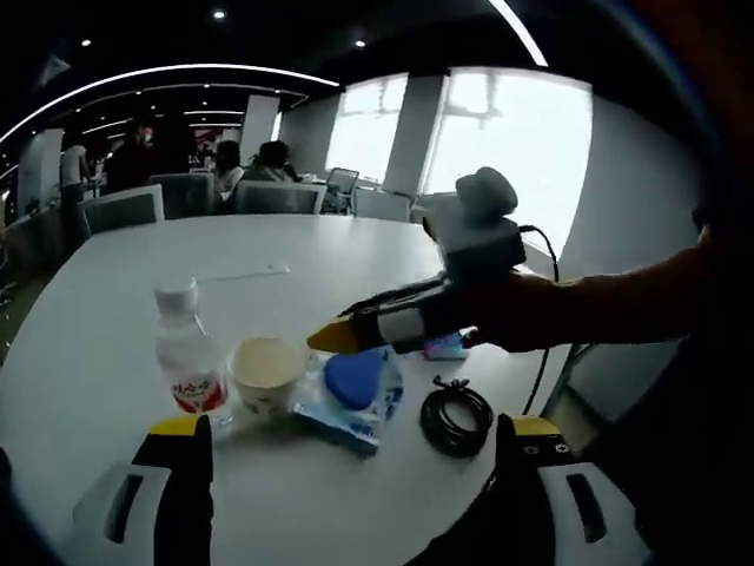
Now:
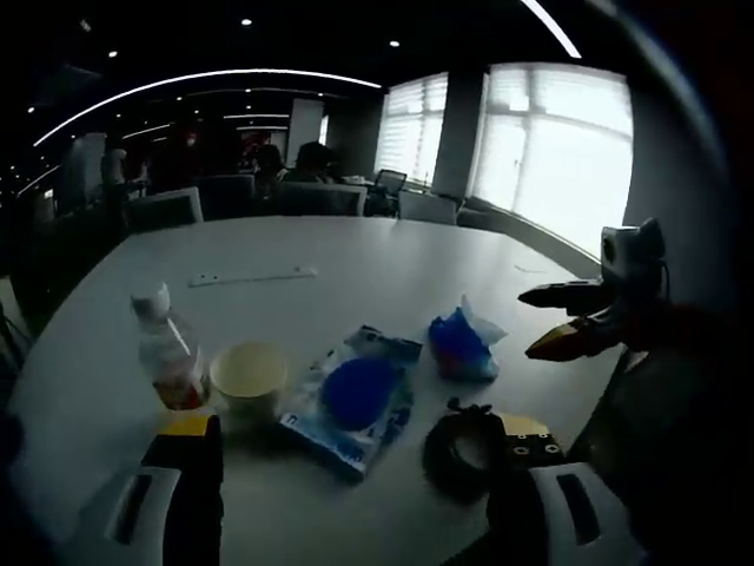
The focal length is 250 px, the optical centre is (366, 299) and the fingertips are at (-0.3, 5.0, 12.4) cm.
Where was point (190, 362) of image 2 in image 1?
[214, 357]
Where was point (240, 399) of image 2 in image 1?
[263, 390]
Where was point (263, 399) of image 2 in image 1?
[284, 388]
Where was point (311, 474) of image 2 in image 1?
[324, 454]
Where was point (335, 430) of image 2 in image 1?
[343, 412]
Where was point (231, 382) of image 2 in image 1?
[253, 375]
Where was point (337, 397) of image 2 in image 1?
[338, 383]
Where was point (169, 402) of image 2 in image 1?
[186, 403]
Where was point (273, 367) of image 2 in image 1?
[288, 356]
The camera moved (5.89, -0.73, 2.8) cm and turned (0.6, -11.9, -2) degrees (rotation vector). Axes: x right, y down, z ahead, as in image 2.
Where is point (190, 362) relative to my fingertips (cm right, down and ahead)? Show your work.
Match in image 1: (214, 357)
Lens distortion: too large to triangulate
Depth by eye ≈ 16.0 cm
Right of the camera ≈ -14.1 cm
Down from the camera ≈ 5.1 cm
Offset = (right, down, depth) - fingertips = (-14.1, 5.1, 16.0) - (-0.3, 5.0, 12.4) = (-13.8, 0.1, 3.6) cm
Between the fingers? no
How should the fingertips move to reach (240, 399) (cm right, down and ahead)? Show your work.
Match in image 1: (263, 390)
Lens distortion: too large to triangulate
Depth by eye ≈ 19.3 cm
Right of the camera ≈ -11.3 cm
Down from the camera ≈ 9.0 cm
Offset = (right, down, depth) - fingertips = (-11.3, 9.0, 19.3) - (-0.3, 5.0, 12.4) = (-11.0, 4.0, 6.9) cm
Between the fingers? no
